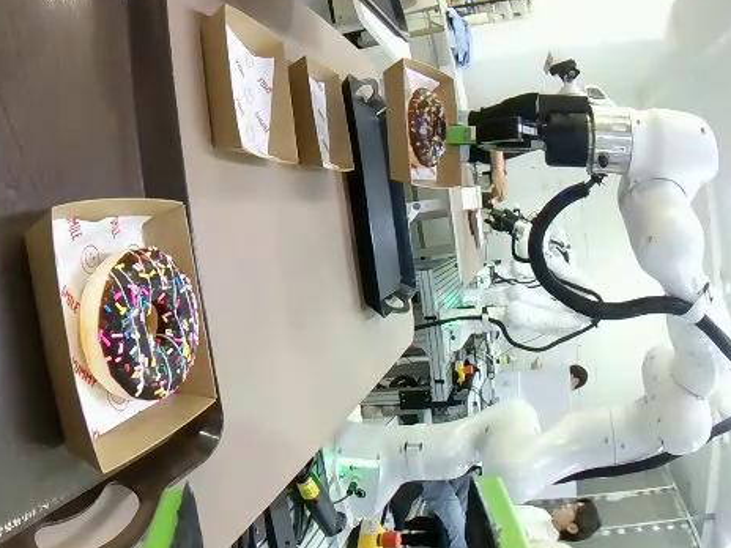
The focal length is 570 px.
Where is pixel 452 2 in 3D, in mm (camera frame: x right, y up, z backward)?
(763, 2320, -4469)

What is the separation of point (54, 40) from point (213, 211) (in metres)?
0.214

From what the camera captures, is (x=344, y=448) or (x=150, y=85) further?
(x=344, y=448)

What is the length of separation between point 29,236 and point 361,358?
59.9 cm

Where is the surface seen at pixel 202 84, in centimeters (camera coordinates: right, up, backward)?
(-14.5, 17.4, -48.4)

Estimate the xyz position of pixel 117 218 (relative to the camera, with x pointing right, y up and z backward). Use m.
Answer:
(-0.156, 0.037, -0.337)

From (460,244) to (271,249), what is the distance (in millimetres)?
2097

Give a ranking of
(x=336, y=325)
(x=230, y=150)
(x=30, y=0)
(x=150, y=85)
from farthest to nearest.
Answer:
(x=336, y=325) → (x=230, y=150) → (x=150, y=85) → (x=30, y=0)

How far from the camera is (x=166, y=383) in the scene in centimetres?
32.8

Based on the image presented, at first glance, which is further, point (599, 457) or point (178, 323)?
point (599, 457)

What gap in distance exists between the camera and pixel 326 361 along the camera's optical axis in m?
0.698

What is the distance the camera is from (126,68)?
0.376m

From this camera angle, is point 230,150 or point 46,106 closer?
point 46,106

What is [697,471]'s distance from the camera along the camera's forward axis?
146.31 inches

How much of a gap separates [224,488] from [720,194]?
3913 mm

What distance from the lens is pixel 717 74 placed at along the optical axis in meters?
3.095

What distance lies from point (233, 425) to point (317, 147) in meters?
0.360

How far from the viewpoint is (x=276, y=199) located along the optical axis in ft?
1.994

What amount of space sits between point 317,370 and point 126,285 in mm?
386

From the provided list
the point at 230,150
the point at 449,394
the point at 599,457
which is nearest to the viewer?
the point at 230,150

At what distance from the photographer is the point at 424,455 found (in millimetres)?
1043

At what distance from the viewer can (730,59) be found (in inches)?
112.65

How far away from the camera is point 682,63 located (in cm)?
363.8
